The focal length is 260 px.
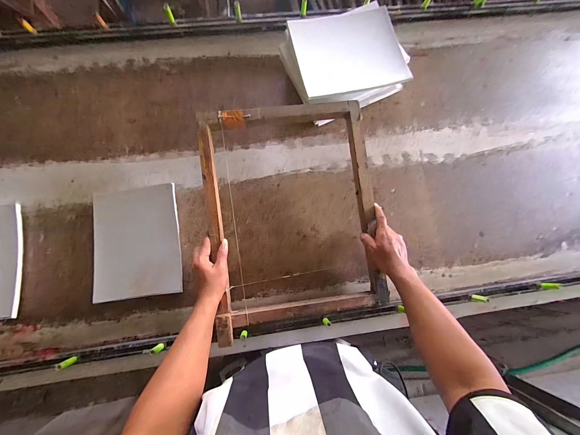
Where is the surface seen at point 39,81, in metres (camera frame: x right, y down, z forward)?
(-0.674, -0.366, 0.690)

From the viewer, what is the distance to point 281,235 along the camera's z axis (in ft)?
2.180

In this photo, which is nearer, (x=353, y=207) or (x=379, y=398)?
(x=379, y=398)

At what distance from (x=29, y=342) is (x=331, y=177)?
2.673ft

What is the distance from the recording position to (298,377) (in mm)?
405

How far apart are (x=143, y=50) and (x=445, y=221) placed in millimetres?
968

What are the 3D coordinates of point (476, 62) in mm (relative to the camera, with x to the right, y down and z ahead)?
(560, -465, 771)

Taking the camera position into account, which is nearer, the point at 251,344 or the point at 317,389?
the point at 317,389

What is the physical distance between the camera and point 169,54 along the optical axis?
2.386ft

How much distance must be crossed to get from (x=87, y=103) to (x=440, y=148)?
3.197 ft

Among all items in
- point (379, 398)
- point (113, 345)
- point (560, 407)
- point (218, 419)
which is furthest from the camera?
point (560, 407)

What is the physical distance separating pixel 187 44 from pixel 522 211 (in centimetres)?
104.4

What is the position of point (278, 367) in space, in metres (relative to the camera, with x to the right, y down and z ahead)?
(-0.020, 0.261, 0.448)

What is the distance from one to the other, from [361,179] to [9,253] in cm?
84.4

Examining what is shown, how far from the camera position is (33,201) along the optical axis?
0.631m

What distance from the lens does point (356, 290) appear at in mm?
649

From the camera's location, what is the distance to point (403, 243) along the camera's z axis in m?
0.584

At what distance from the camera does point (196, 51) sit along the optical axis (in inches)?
28.82

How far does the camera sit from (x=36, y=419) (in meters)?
1.189

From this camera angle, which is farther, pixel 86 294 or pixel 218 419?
pixel 86 294

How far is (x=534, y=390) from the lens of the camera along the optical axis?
73.0cm

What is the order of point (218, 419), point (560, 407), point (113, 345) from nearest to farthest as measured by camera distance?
point (218, 419) < point (113, 345) < point (560, 407)

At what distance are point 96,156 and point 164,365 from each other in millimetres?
557
